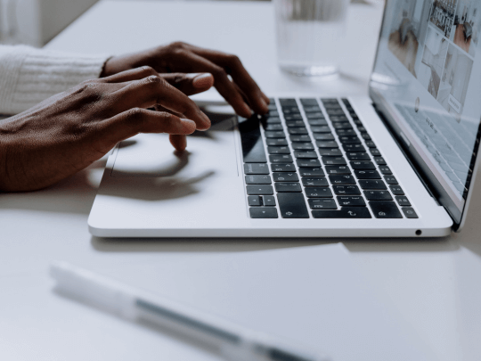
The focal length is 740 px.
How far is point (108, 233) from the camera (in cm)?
41.6
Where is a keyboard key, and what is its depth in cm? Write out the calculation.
Pixel: (343, 213)
Edge pixels: (313, 214), (370, 213)
Apparent span = √((370 - 313)² + (214 - 213)²) = 57 px
Real span ≈ 3.3 cm
Distance from the camera = focal length × real span / apparent span = 740 × 3.3 / 57 = 42.8 cm
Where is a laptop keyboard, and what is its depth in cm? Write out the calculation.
Pixel: (317, 164)
Edge pixels: (240, 134), (417, 216)
Apparent span = √((417 - 240)² + (216 - 134)²) = 195 px
Real span ≈ 12.7 cm
Distance from the camera = focal length × real span / apparent span = 740 × 12.7 / 195 = 48.2 cm
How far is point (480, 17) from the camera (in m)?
0.424
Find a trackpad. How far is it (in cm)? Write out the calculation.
Pixel: (183, 163)
Edge pixels: (115, 161), (235, 149)
Apparent span = √((235 - 115)² + (161 - 149)²) = 121 px
Real span ≈ 8.1 cm
Distance from the camera = focal length × real span / apparent span = 740 × 8.1 / 121 = 49.5 cm
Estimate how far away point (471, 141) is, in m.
0.421
